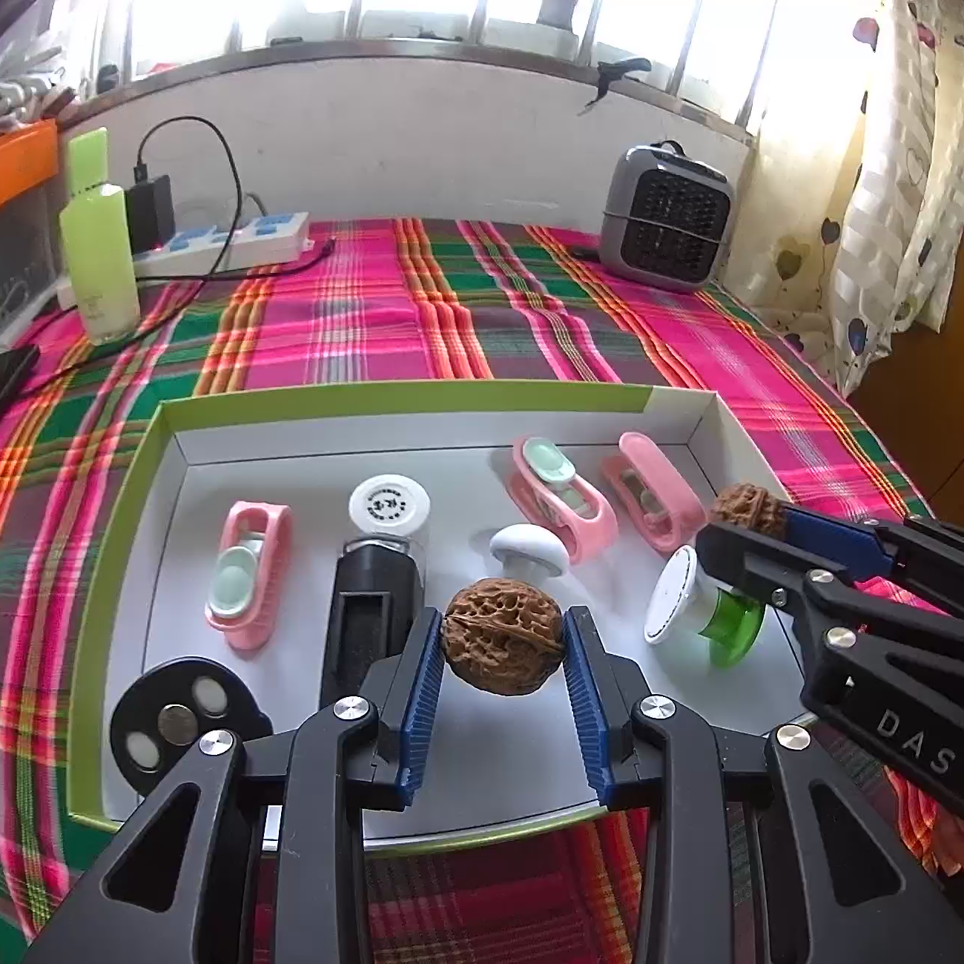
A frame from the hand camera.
Of the two, the walnut located at [500, 634] and the white knob located at [532, 554], the one nearest the camera is the walnut.
A grasp on the walnut located at [500, 634] requires a jaw opening of about 1.1 inches.
A gripper closing on the white knob located at [532, 554] needs an opening of about 0.8 inches.
